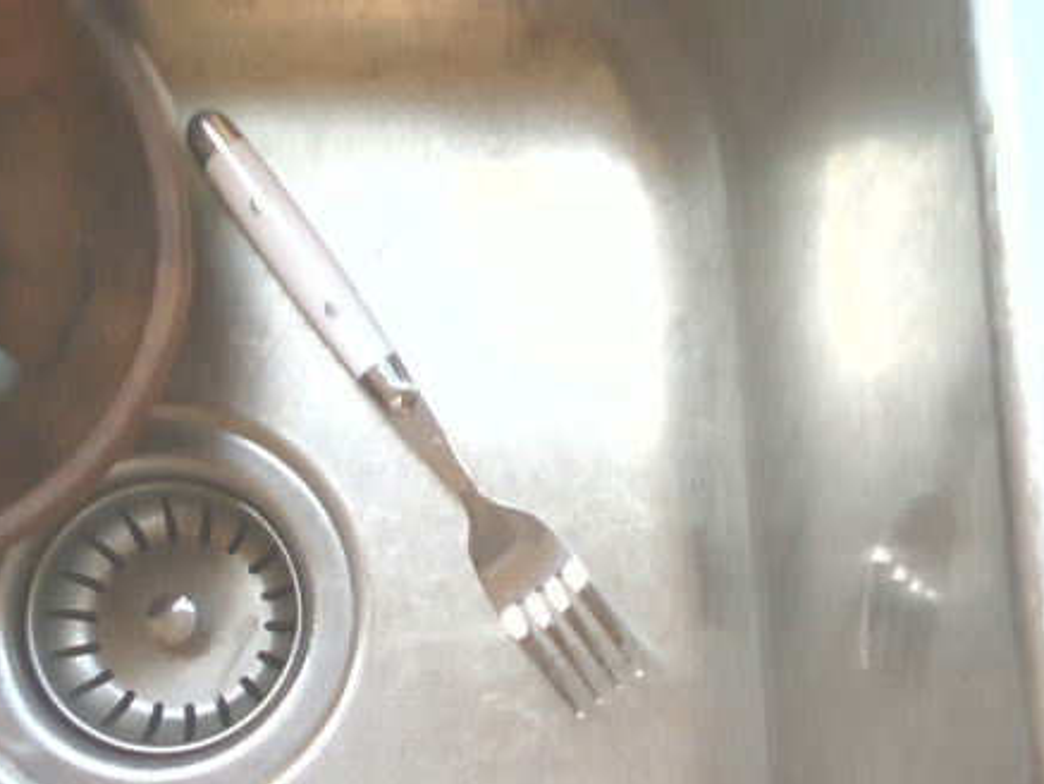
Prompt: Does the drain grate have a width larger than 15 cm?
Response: Nope

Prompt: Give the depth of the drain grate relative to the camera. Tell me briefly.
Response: Approximately 41.9 cm.

